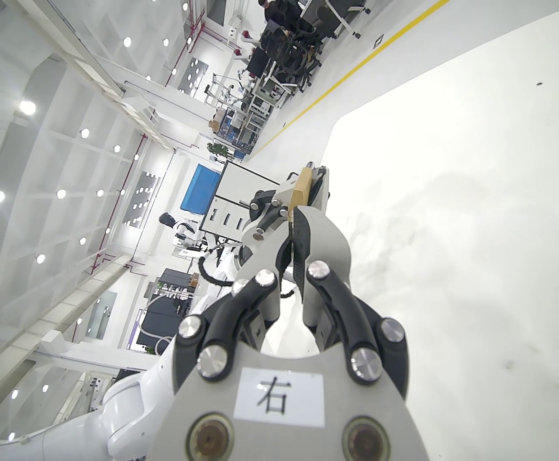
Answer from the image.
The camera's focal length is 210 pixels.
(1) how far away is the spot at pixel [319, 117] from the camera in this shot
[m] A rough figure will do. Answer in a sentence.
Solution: It's roughly 2.7 m from the lens.
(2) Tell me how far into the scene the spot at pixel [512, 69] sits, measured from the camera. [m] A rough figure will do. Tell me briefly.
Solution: Estimated at 0.2 m.
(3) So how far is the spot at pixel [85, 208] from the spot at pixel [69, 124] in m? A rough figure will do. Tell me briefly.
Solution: Around 2.0 m.
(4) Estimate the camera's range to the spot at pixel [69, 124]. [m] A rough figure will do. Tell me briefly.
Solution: About 3.4 m from the camera.
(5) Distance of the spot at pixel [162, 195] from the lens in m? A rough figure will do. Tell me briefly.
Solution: Roughly 5.8 m from the viewpoint.
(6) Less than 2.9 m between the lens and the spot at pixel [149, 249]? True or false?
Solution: False.
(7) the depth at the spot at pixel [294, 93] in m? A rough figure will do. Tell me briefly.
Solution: 4.2 m.
